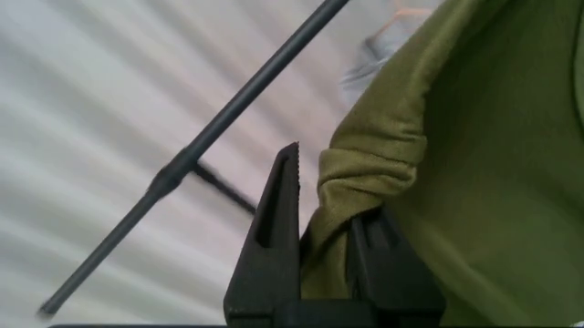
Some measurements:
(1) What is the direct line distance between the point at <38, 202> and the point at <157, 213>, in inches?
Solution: 14.3
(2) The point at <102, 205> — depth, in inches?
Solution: 40.3
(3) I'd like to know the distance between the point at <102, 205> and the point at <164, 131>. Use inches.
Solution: 13.4
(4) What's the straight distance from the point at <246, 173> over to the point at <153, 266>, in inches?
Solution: 20.7
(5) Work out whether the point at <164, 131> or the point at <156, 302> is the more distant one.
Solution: point at <156, 302>
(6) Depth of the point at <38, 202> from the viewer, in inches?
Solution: 37.8
